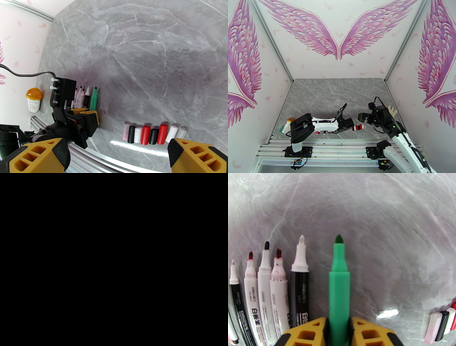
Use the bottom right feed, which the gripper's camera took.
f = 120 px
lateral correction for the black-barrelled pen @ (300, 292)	Left.
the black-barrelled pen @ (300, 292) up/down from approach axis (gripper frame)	27 mm up.
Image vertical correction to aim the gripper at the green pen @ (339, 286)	Up.
